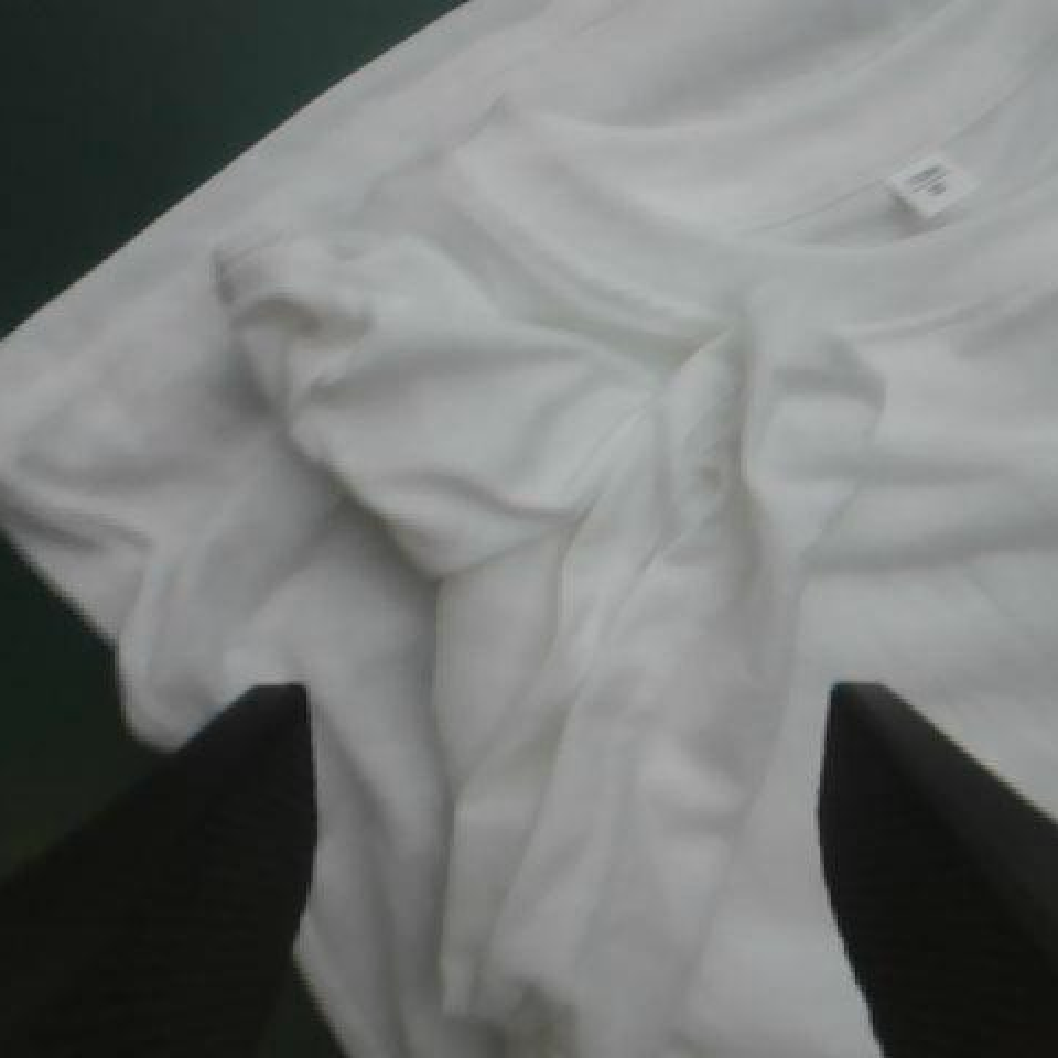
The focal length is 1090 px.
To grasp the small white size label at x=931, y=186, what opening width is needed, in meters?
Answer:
About 0.015 meters, judging by the image.
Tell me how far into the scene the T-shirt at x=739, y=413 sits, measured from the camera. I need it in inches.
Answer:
That's 9.1 inches.
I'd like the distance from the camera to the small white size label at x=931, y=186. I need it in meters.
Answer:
Somewhere near 0.248 meters.
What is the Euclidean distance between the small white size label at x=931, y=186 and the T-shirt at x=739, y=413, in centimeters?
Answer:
Just about 7.1 centimeters.
